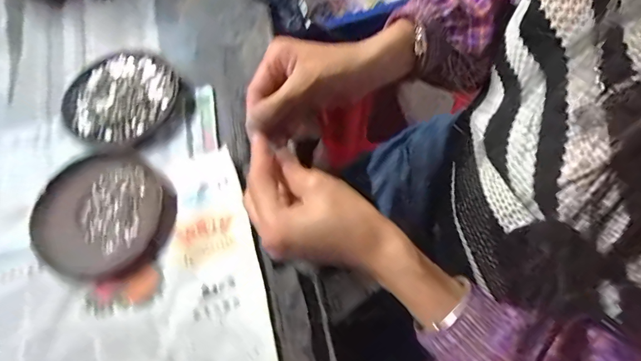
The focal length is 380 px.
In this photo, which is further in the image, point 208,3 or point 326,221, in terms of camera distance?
point 208,3

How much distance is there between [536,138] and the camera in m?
0.249

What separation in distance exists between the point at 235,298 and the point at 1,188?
0.811 ft

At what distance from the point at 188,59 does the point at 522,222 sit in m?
0.350

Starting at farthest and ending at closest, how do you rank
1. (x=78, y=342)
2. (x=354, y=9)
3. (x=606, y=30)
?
(x=354, y=9) > (x=78, y=342) > (x=606, y=30)

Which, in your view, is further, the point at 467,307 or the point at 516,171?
the point at 516,171

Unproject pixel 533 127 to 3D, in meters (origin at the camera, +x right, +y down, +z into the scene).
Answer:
(0.143, -0.035, 0.255)

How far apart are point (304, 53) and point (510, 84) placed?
175 mm

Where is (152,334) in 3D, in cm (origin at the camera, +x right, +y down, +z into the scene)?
(-13.1, 12.0, 29.8)

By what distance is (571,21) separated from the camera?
0.227 metres

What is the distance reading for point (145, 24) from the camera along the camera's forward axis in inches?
16.41

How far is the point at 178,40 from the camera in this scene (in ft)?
1.324

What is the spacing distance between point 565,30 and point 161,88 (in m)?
0.337

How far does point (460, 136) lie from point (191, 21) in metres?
0.315

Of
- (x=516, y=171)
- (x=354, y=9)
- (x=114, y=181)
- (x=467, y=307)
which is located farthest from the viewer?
(x=354, y=9)

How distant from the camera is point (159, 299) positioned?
0.309 meters

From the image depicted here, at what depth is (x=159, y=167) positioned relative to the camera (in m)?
0.347

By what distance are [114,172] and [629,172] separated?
14.37 inches

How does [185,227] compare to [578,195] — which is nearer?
[578,195]

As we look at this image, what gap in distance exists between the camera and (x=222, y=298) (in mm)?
300

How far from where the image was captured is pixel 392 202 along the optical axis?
0.420m

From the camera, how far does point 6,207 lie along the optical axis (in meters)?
0.350

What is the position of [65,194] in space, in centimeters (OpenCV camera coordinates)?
(-22.5, 1.2, 33.7)
